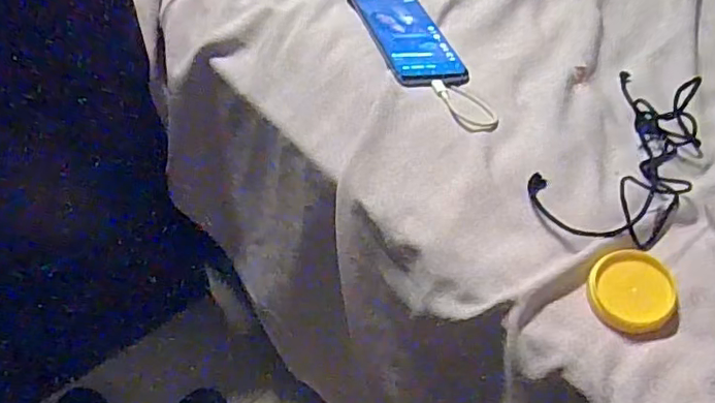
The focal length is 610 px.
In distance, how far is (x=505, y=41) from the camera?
604 mm

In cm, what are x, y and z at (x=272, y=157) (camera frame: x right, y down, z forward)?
(-8.1, -4.2, 58.7)

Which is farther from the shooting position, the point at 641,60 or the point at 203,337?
the point at 203,337

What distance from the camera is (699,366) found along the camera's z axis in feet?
1.249

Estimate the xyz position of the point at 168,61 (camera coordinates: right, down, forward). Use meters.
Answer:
(-0.195, -0.144, 0.631)

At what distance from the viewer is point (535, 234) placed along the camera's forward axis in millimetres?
450

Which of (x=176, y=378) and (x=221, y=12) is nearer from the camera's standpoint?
(x=221, y=12)

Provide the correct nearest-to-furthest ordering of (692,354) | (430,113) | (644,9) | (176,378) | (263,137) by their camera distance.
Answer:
(692,354)
(430,113)
(263,137)
(644,9)
(176,378)

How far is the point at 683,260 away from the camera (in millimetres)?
426

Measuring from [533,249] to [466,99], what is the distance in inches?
6.28

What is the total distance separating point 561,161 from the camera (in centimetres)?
48.9

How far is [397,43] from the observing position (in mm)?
583

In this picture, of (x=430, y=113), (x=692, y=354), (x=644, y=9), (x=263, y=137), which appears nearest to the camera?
(x=692, y=354)

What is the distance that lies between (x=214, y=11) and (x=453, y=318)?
0.391 m

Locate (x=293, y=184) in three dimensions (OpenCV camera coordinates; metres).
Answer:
(-0.060, -0.016, 0.573)

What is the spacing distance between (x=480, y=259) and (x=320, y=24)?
11.27 inches

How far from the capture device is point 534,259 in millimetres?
438

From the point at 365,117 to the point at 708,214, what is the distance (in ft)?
0.919

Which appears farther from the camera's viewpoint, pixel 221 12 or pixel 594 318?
pixel 221 12

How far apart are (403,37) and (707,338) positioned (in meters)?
0.368

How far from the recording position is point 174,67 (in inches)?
24.86

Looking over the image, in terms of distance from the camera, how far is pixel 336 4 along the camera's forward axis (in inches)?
24.12

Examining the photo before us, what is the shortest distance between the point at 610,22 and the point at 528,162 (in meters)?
0.258
